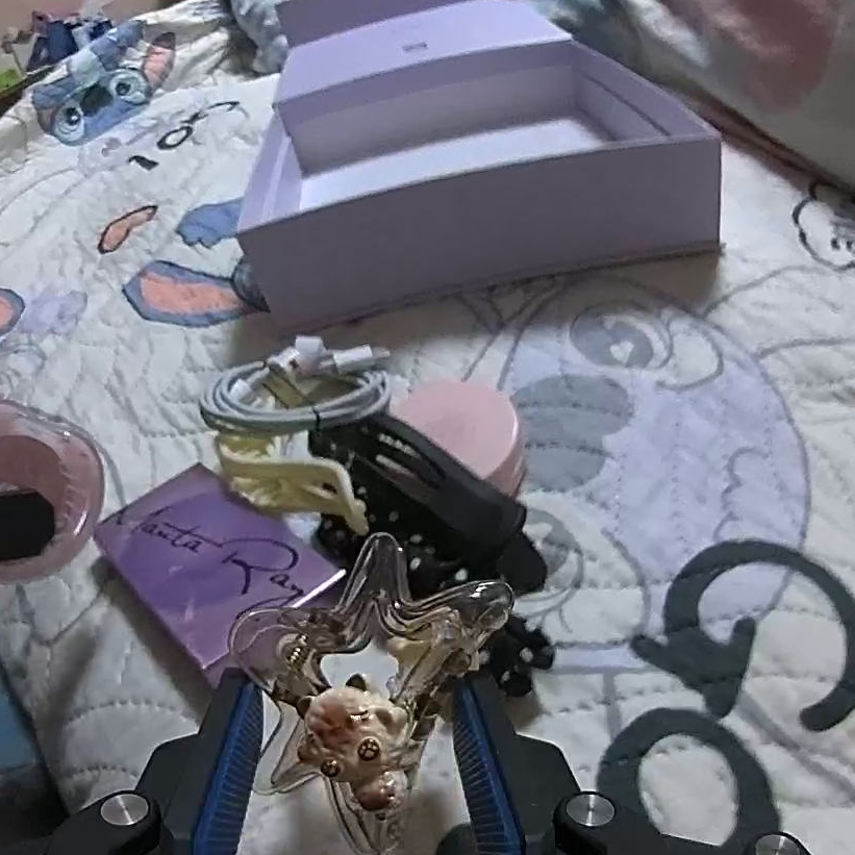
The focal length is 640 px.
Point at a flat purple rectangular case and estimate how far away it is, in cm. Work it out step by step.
Pixel: (221, 573)
Opposite edges: (147, 611), (263, 514)
Size in pixels = sqrt((263 - 147)^2 + (611 - 514)^2) = 151 px
True size: about 4.6 cm
Distance from the camera = focal length * true size / size in pixels = 640 * 4.6 / 151 = 19.5 cm
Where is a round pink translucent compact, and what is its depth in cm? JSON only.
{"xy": [31, 457], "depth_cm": 16.4}
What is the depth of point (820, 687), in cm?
13.8
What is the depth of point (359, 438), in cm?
19.8
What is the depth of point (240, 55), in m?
0.78
